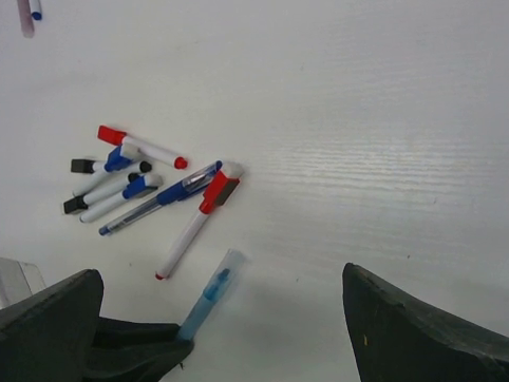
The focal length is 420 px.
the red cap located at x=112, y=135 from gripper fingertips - 0.245 m
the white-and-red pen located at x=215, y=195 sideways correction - left: 0.007 m
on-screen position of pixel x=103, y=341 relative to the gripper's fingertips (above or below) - below
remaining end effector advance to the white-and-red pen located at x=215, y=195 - 0.113 m
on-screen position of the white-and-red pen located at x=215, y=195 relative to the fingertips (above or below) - above
